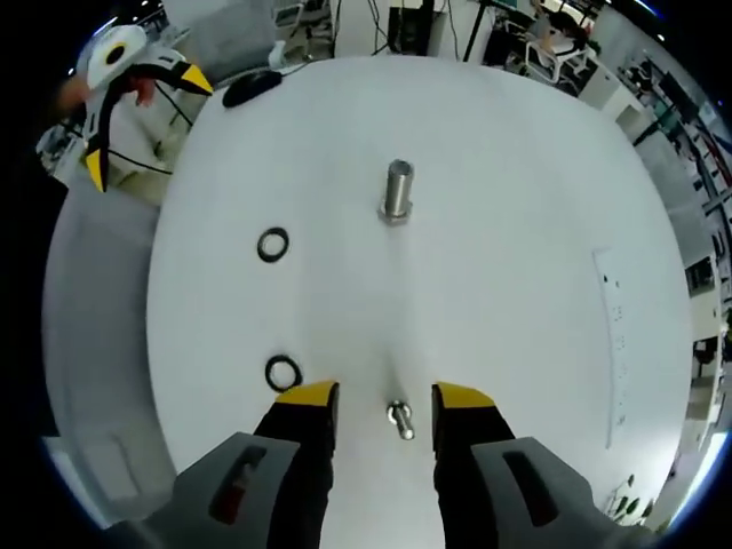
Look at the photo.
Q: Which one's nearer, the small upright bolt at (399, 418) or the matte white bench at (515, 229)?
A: small upright bolt
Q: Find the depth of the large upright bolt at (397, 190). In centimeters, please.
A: 17.7
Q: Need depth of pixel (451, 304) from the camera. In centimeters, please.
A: 20.3
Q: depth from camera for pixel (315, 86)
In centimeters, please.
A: 28.1
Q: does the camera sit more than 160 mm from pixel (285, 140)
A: Yes
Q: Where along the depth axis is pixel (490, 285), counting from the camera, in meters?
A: 0.209
